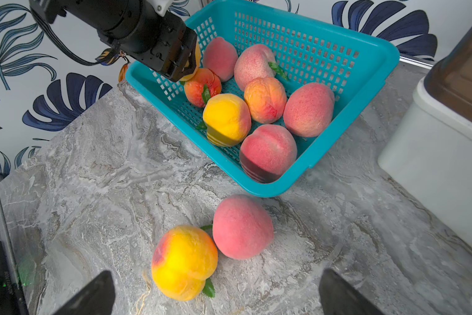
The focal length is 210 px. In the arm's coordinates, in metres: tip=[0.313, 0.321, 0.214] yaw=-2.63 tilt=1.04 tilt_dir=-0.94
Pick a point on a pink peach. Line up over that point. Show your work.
Pink peach: at (243, 227)
Spot straight below the gripper: (251, 297)
Error right in the picture ≈ 0.000 m
Error up in the picture ≈ 0.062 m
Picture right, in the arm's axes = (cos(yaw), sin(yaw)) = (cos(-2.63), sin(-2.63)) = (-0.872, -0.490)
Picture up, in the arm's axes = (-sin(yaw), cos(yaw)) = (0.490, -0.872)
Move = error right × picture right + error up × picture up = 0.000 × (-0.872, -0.490) + 0.062 × (0.490, -0.872) = (0.030, -0.054) m
Goal = tip + move = (0.313, 0.321) + (0.030, -0.054) = (0.343, 0.267) m
Length of the move = √(0.030² + (-0.054)²) = 0.062 m
Lined up already (within 0.02 m)? 0.062 ≥ 0.02, so no
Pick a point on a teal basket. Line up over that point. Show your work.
Teal basket: at (335, 56)
Spot straight below the gripper: (251, 297)
Error right in the picture ≈ 0.155 m
Error up in the picture ≈ 0.294 m
Picture right, in the arm's axes = (cos(yaw), sin(yaw)) = (cos(-2.63), sin(-2.63)) = (-0.872, -0.490)
Picture up, in the arm's axes = (-sin(yaw), cos(yaw)) = (0.490, -0.872)
Move = error right × picture right + error up × picture up = 0.155 × (-0.872, -0.490) + 0.294 × (0.490, -0.872) = (0.009, -0.332) m
Goal = tip + move = (0.313, 0.321) + (0.009, -0.332) = (0.322, -0.011) m
Length of the move = √(0.009² + (-0.332)²) = 0.332 m
Lined up already (within 0.02 m)? 0.332 ≥ 0.02, so no
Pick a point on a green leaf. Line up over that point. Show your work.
Green leaf: at (275, 66)
Spot straight below the gripper: (251, 297)
Error right in the picture ≈ 0.071 m
Error up in the picture ≈ 0.333 m
Picture right, in the arm's axes = (cos(yaw), sin(yaw)) = (cos(-2.63), sin(-2.63)) = (-0.872, -0.490)
Picture up, in the arm's axes = (-sin(yaw), cos(yaw)) = (0.490, -0.872)
Move = error right × picture right + error up × picture up = 0.071 × (-0.872, -0.490) + 0.333 × (0.490, -0.872) = (0.101, -0.325) m
Goal = tip + move = (0.313, 0.321) + (0.101, -0.325) = (0.414, -0.004) m
Length of the move = √(0.101² + (-0.325)²) = 0.340 m
Lined up already (within 0.02 m)? 0.340 ≥ 0.02, so no
